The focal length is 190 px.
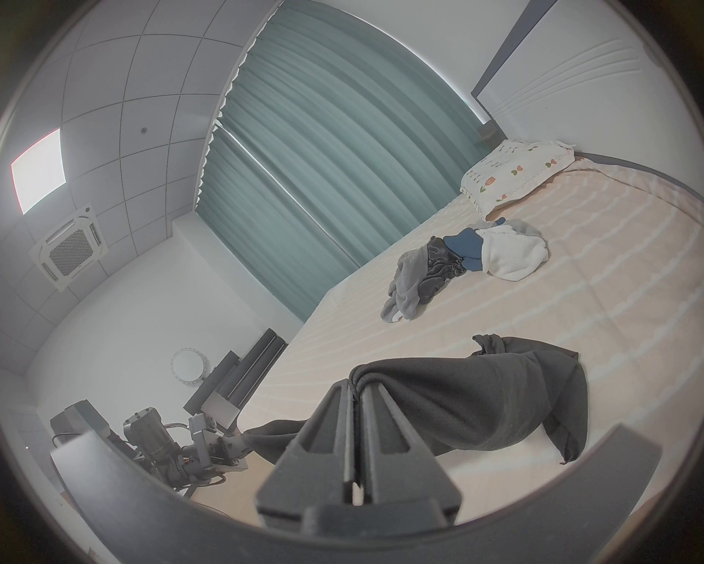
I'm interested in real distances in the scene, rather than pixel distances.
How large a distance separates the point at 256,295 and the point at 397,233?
2337mm

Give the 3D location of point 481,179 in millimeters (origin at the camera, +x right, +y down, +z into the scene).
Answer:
(550, -434, 645)

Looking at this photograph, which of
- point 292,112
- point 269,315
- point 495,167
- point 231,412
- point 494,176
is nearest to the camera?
point 494,176

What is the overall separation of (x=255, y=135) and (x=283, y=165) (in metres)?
0.498

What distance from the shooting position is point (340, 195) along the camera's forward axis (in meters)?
1.695

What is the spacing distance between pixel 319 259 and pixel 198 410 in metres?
2.430

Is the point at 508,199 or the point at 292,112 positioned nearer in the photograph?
the point at 508,199

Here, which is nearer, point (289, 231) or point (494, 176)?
point (494, 176)

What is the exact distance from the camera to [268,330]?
275.1cm

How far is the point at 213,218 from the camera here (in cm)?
253.3

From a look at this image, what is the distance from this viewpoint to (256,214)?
7.117ft

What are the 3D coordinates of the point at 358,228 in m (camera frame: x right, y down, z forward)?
(0.070, -0.530, 1.833)

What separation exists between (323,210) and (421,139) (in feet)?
3.655

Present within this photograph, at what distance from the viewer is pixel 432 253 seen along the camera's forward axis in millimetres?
554

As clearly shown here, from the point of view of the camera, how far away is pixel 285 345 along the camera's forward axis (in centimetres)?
282.3

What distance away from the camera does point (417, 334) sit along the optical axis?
0.472 metres

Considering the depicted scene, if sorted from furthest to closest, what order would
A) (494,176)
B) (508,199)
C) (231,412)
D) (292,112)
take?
(231,412) > (292,112) > (494,176) > (508,199)

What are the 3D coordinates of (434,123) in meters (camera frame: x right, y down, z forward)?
(0.621, -1.187, 1.091)

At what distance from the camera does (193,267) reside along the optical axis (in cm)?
257.9

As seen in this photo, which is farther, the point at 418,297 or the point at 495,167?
the point at 495,167

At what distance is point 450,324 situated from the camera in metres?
0.408

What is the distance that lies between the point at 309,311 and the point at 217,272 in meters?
1.571

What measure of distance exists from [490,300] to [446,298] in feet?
0.458
